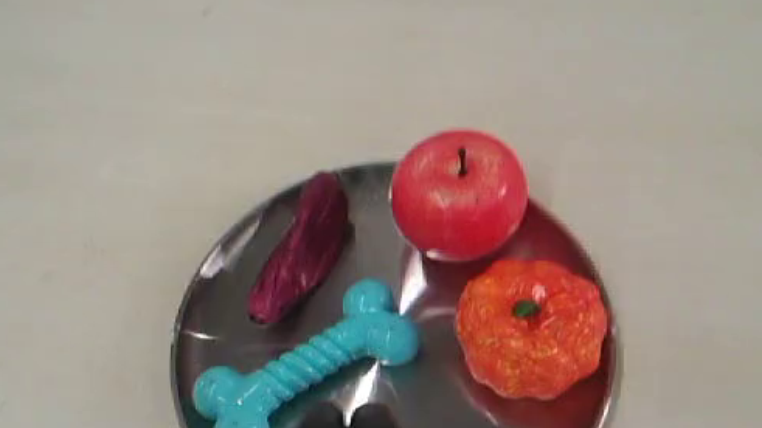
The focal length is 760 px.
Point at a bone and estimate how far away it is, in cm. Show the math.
Position in the image: (228, 397)
Endpoints: (216, 422), (396, 312)
Apparent size = sqrt((396 - 216)^2 + (422 - 312)^2) = 211 px
True size ≈ 12.3 cm
Distance from the camera = focal length * true size / apparent size = 760 * 12.3 / 211 = 44.3 cm
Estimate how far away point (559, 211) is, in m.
0.501
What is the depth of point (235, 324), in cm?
48.4
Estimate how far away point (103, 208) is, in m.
0.564
